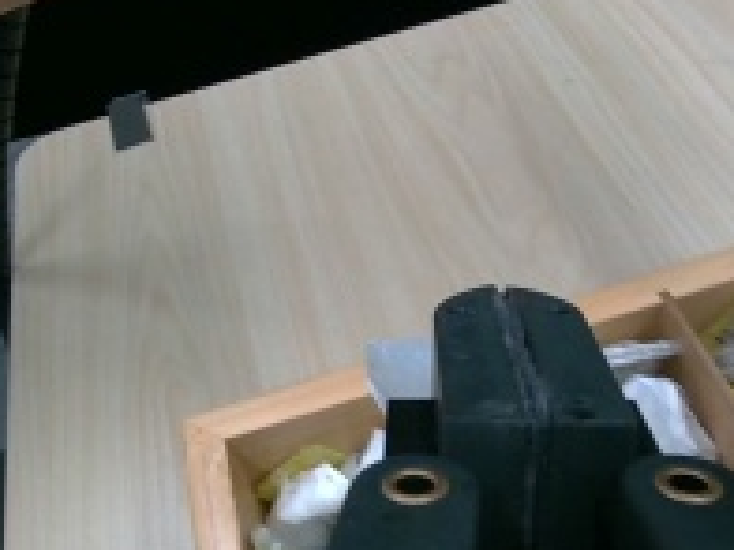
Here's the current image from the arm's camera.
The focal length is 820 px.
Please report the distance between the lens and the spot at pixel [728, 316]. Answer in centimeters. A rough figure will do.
24
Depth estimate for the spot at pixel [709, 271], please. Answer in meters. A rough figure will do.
0.24
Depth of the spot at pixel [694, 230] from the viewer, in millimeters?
352
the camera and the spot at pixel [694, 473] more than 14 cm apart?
no
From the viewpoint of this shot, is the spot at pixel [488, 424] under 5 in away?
yes
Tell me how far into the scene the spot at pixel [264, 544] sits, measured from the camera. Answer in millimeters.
226
